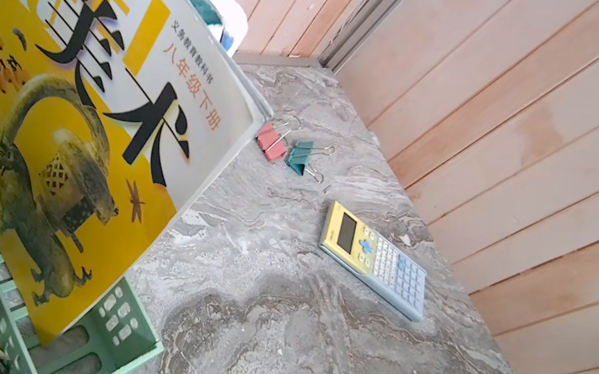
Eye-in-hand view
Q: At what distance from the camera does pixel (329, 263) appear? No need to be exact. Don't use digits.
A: Fifty-five centimetres.
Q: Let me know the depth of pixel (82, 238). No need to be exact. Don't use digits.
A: Twenty-five centimetres.
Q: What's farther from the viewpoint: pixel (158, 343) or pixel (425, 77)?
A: Pixel (425, 77).
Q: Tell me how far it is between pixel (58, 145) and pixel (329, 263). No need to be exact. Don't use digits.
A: Thirty-eight centimetres.
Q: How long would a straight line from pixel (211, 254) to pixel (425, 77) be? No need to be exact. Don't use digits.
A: Forty-eight centimetres.
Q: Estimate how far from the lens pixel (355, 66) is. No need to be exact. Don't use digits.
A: Eighty-three centimetres.
